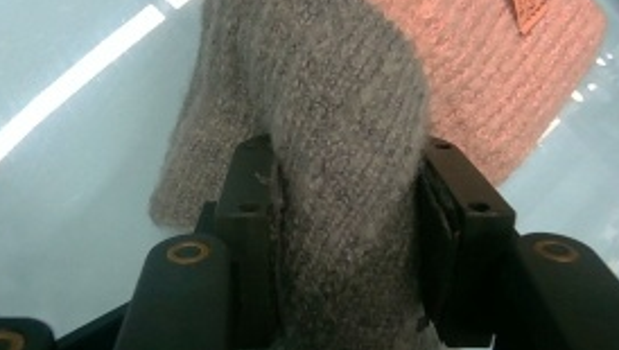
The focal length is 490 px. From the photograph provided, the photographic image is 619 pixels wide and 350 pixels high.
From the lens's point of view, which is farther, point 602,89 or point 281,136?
point 602,89

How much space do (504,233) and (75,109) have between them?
119mm

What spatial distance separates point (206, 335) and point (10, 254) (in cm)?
10.9

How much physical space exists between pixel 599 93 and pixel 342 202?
0.109 m

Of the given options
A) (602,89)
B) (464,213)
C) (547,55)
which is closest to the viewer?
(464,213)

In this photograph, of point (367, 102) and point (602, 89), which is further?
point (602, 89)

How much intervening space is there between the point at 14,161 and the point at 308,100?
94mm

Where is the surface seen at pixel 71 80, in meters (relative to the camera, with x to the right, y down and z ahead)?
(-0.068, -0.027, 0.138)

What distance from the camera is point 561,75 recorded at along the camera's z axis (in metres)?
0.127

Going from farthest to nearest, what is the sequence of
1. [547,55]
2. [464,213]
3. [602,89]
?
[602,89], [547,55], [464,213]

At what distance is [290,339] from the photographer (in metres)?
0.087

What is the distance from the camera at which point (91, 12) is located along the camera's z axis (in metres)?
0.138

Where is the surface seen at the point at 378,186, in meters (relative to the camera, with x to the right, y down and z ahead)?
(0.013, 0.002, 0.090)

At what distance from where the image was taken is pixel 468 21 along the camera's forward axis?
0.357ft

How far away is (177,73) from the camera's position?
0.463 ft

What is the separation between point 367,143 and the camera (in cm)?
9.1

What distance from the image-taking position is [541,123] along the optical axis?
0.439ft

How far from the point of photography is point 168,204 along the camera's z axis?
0.455 ft

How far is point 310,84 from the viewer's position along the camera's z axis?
0.310 ft

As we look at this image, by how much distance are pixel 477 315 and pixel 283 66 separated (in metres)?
0.058

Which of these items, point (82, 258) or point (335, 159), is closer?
point (335, 159)

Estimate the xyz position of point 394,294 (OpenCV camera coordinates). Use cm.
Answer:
(1.5, 2.2, 8.8)

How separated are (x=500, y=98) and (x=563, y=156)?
0.047 m
